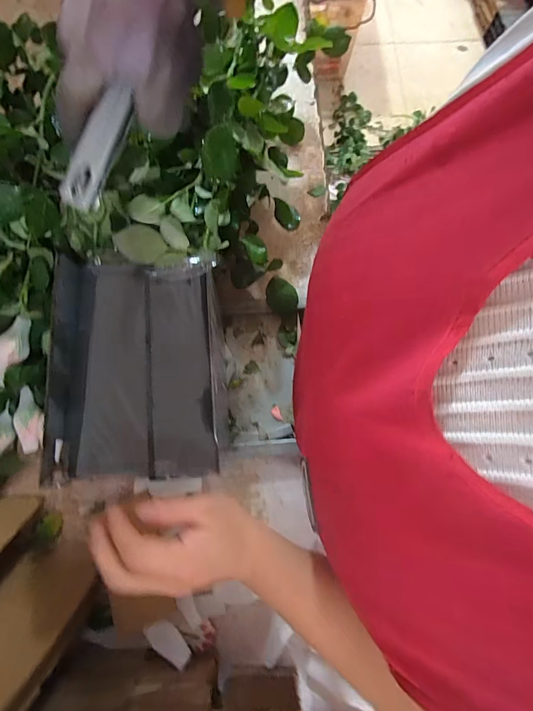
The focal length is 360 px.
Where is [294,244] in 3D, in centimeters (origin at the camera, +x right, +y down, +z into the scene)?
(4.5, -17.8, 58.2)

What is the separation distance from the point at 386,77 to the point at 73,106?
198.7cm

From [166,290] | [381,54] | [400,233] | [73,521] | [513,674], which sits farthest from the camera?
[381,54]

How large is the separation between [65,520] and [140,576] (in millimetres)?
305

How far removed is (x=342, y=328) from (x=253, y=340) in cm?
33.6

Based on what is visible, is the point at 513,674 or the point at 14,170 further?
the point at 14,170

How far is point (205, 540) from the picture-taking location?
27.4 cm

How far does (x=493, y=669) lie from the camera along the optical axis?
0.466ft

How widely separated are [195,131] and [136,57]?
0.23 meters

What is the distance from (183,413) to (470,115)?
0.31 meters

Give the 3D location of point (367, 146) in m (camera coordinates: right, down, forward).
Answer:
(0.453, -0.941, 1.625)

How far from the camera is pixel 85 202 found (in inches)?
11.57

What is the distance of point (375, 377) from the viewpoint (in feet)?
0.57

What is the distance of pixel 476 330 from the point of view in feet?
0.50

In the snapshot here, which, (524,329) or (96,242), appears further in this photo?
(96,242)

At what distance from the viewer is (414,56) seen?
172.3 cm

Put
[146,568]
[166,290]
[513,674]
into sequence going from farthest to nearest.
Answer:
[166,290] > [146,568] > [513,674]

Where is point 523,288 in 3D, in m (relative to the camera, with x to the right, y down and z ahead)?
(0.102, -0.027, 0.143)

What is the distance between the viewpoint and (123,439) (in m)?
0.34

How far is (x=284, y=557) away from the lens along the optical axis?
1.000 ft

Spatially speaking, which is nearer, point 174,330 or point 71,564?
point 174,330

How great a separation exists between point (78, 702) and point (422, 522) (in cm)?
43.5

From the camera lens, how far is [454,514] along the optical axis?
0.14 metres
